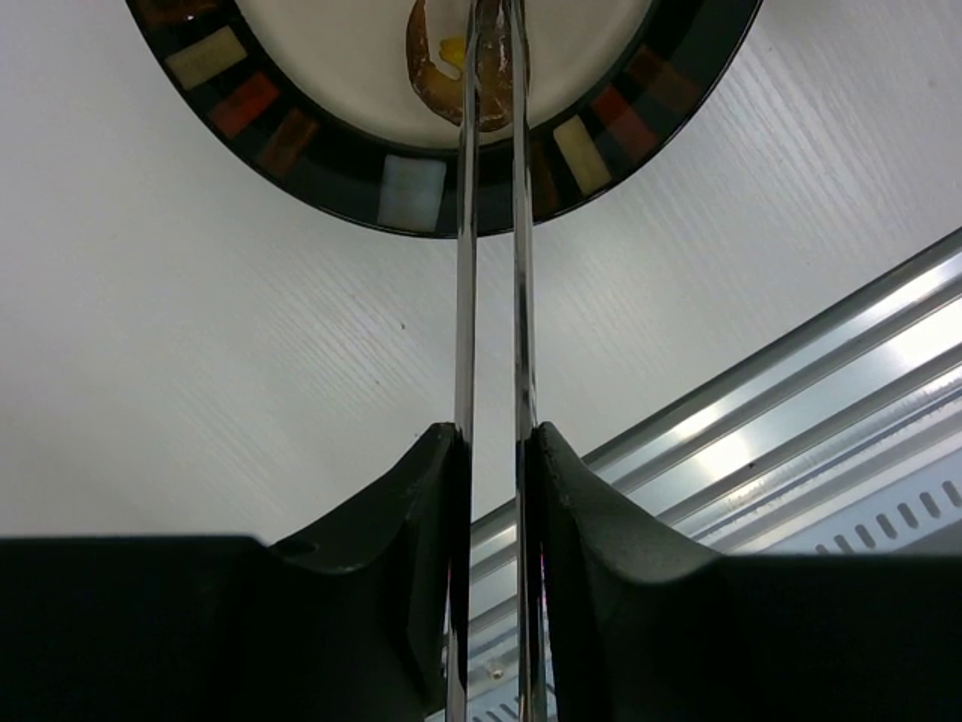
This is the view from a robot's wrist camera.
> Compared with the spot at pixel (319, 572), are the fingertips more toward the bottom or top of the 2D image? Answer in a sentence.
The fingertips are closer to the top edge than the spot at pixel (319, 572).
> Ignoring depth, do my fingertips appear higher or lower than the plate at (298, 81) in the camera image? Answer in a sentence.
The fingertips are lower in the camera image.
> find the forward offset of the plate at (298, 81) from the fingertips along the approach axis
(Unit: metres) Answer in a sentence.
Moving straight along its axis, the tool tip reaches the level of the plate at (298, 81) after 0.139 m.
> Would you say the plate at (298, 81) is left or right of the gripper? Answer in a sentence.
Relative to the end effector, the plate at (298, 81) falls on the left.
